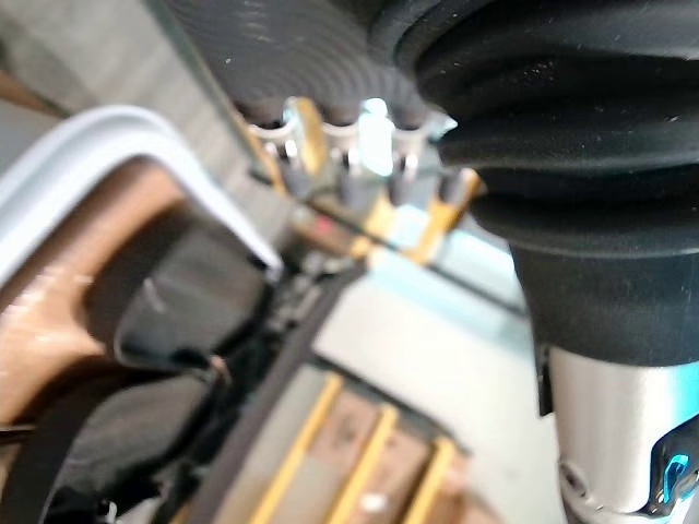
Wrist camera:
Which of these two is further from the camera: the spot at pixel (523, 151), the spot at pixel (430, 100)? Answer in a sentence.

Of the spot at pixel (523, 151) and the spot at pixel (430, 100), the more distant from the viewpoint is the spot at pixel (430, 100).

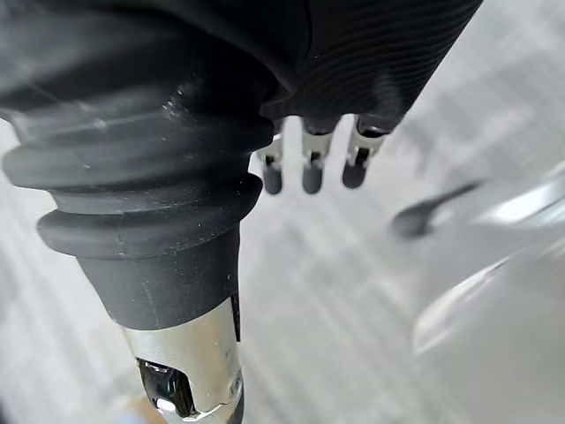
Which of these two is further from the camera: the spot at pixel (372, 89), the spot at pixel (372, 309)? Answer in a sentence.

Of the spot at pixel (372, 89) and the spot at pixel (372, 309), the more distant from the viewpoint is the spot at pixel (372, 309).

